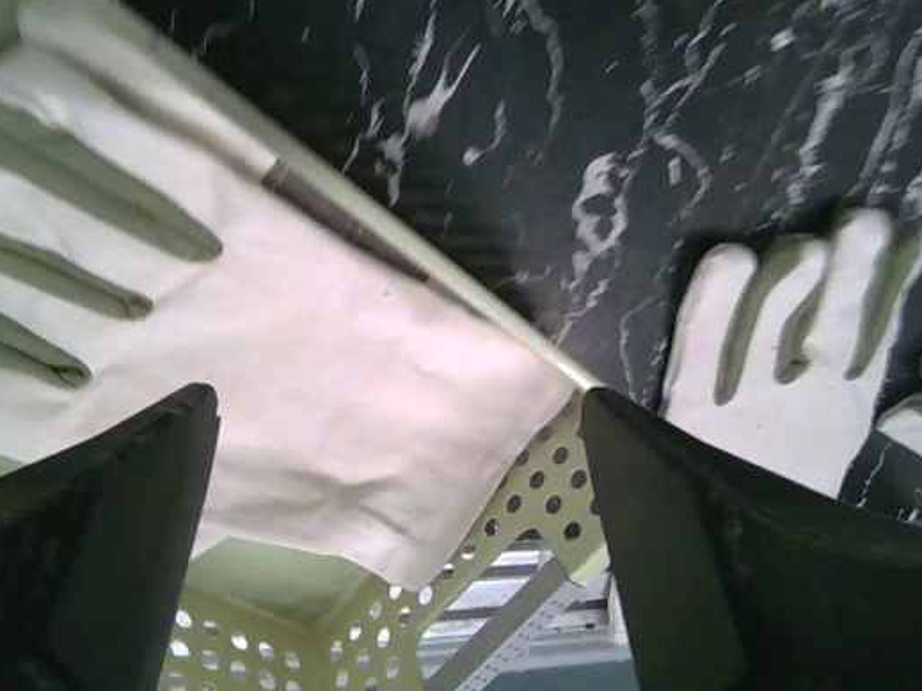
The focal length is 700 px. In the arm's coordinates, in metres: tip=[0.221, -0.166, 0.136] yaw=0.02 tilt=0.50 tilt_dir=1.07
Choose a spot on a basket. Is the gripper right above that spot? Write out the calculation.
Basket: at (381, 663)
Spot straight below the gripper: (321, 238)
Error right in the picture ≈ 0.012 m
Error up in the picture ≈ -0.183 m
Picture right, in the arm's axes = (cos(yaw), sin(yaw)) = (cos(0.02), sin(0.02)) = (1.000, 0.020)
Picture up, in the arm's axes = (-sin(yaw), cos(yaw)) = (-0.020, 1.000)
Move = error right · picture right + error up · picture up = 0.012 · (1.000, 0.020) + (-0.183) · (-0.020, 1.000) = (0.016, -0.183) m
New position = tip + move = (0.221, -0.166) + (0.016, -0.183) = (0.237, -0.349) m
Distance to move = √(0.016² + (-0.183)²) = 0.184 m
Lined up (within 0.02 m)? 0.184 ≥ 0.02, so no
